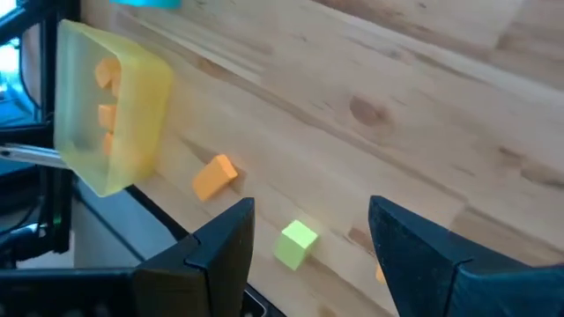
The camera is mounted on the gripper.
Which is closer to where the photo was taken from, point 431,208 or point 208,170? Reply in plain English. Answer: Checking point 431,208 against point 208,170, the one with less depth is point 431,208.
Guess how far point 389,206 is from the lens. Reply in plain English. Answer: The z-distance from the camera to point 389,206 is 9.5cm.
what's the real distance point 431,208 to point 420,50
Reply in plain English. Answer: The distance separating point 431,208 and point 420,50 is roughly 12.4cm.
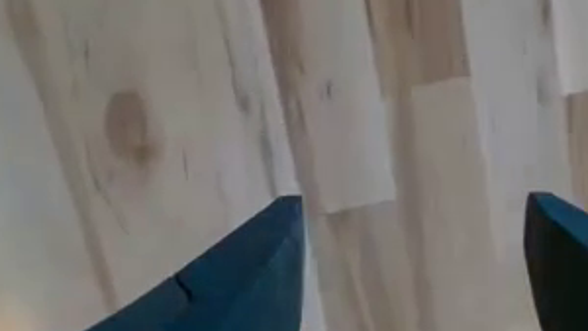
Guess how far point 185,55 is from the lens. Reply in plain English. Answer: The z-distance from the camera to point 185,55 is 27.3cm.
what's the real distance point 420,32 to point 306,10
Reply in plain English. Answer: The distance separating point 420,32 and point 306,10 is roughly 5.2cm.
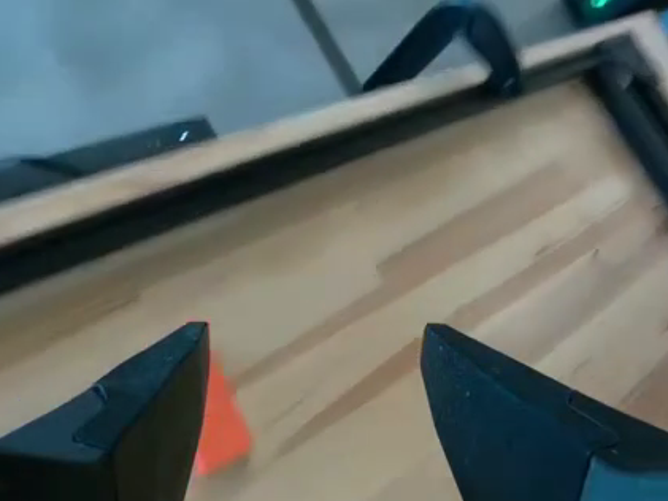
Guess how far point 176,119 is from the lens. Reply in plain English. Answer: The z-distance from the camera to point 176,119 is 129.9cm.
what's the real distance point 262,59 to point 445,227
Reply in plain English. Answer: The distance separating point 262,59 and point 445,227 is roughly 126.4cm.
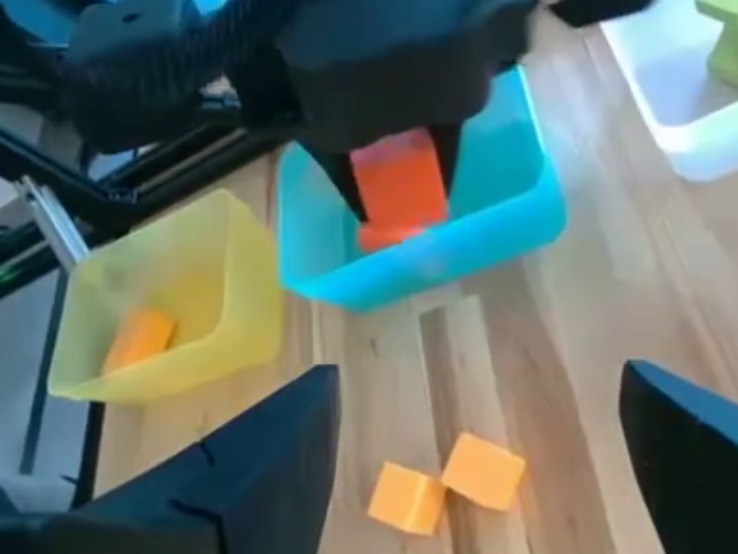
Guess how far point 414,355 is from the lens. Reply in plain English. Answer: The z-distance from the camera to point 414,355 is 40.3cm.
what's the real distance point 414,355 to point 603,496
Reply in plain English. Answer: The distance separating point 414,355 and point 603,496 is roughly 14.8cm.
